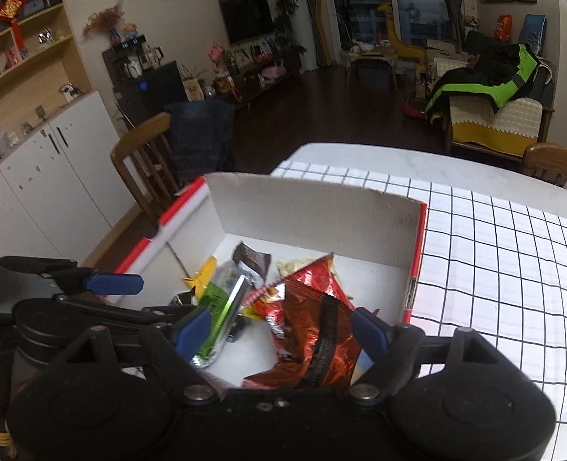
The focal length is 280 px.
[request] Measure how far the spot at x=250, y=200 and the spot at x=498, y=106 are from each other. Measure in m. Round it. Leave out the unit.
[reply] 1.6
[request] What's the depth to the spot at x=250, y=200? Measure in m. Round it. Leave out the unit.
[reply] 0.3
[request] How far is the spot at x=314, y=72 from the spot at x=453, y=102? Measure in m. Round it. Leave out the unit.
[reply] 3.0
[request] Can you tell me which is farther away, the spot at x=453, y=102 or the spot at x=498, y=106?
[reply] spot at x=453, y=102
